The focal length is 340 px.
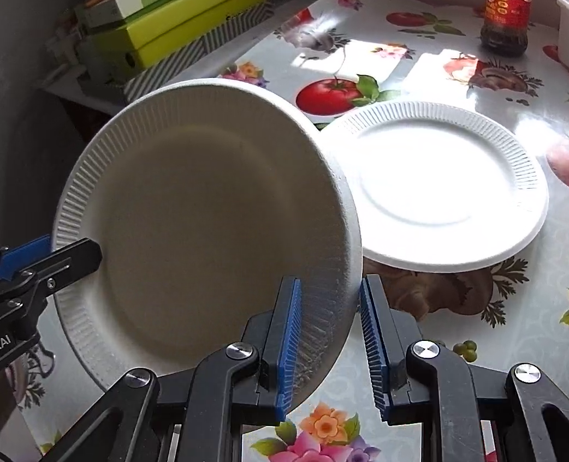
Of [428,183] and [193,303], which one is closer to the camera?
[193,303]

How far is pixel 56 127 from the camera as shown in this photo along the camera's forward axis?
82.5 cm

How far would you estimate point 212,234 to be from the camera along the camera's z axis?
160 millimetres

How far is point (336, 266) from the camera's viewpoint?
0.12 meters

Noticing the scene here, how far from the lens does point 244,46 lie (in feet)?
1.50

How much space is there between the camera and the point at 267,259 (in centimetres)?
15.0

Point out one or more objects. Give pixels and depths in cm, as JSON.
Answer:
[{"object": "table", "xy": [437, 63], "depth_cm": 31.6}]

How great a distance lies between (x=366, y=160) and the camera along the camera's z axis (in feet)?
0.79

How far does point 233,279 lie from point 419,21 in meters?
0.47

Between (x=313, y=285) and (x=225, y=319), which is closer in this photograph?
(x=313, y=285)

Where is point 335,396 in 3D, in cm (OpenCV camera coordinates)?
(2.3, 8.5, 15.6)

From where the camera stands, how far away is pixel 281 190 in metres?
0.15

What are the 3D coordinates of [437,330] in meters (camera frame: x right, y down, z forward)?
(0.080, 0.056, 0.162)

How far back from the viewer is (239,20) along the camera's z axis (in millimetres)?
474

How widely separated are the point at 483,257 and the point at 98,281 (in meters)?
0.21

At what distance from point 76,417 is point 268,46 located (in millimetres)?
419

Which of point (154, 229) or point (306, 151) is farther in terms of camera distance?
point (154, 229)

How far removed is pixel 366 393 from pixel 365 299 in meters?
0.08
